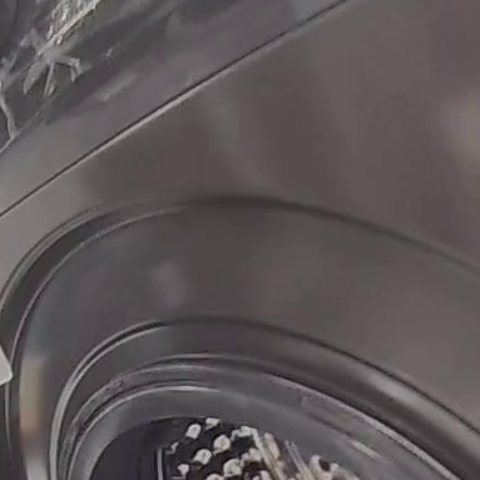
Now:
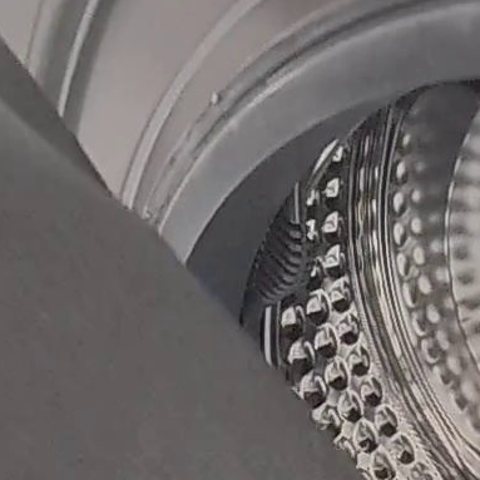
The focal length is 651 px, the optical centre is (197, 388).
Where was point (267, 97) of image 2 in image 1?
[139, 389]
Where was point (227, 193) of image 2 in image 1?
[118, 426]
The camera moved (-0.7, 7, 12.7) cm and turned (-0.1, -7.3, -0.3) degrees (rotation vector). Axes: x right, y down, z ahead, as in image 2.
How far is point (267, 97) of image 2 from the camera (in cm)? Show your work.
Match in image 1: (139, 389)
Lens distortion: too large to triangulate
Depth ≈ 14.9 cm
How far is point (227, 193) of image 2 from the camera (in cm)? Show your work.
Match in image 1: (118, 426)
Lens distortion: small
With the camera's turn undone = (118, 426) rotated by (0.1, 7.3, 0.3) degrees = (201, 424)
Disparity in y = 424 − 193 = 231 px
Pixels from centre = 424 − 388 = 36 px
Depth = (focal length × move down − pixels from centre × move ahead) / disparity = (651 × 7 − 36 × 12.7) / 231 = (4557 − 457.2) / 231 = 4099.8 / 231 = 17.7 cm
